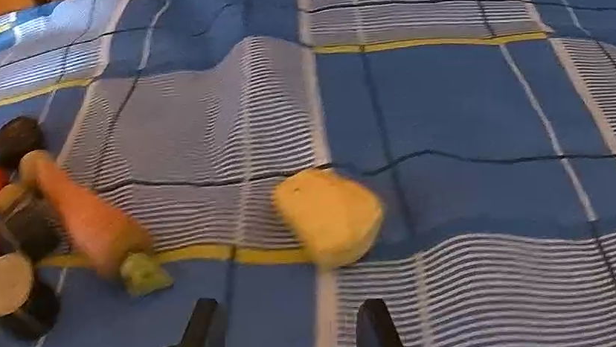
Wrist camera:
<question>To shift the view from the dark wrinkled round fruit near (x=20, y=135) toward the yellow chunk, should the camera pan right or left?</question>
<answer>right</answer>
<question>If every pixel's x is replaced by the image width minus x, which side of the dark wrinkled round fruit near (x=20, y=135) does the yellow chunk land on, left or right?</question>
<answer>left</answer>
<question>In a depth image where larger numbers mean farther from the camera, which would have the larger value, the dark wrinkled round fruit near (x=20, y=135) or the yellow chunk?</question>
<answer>the dark wrinkled round fruit</answer>
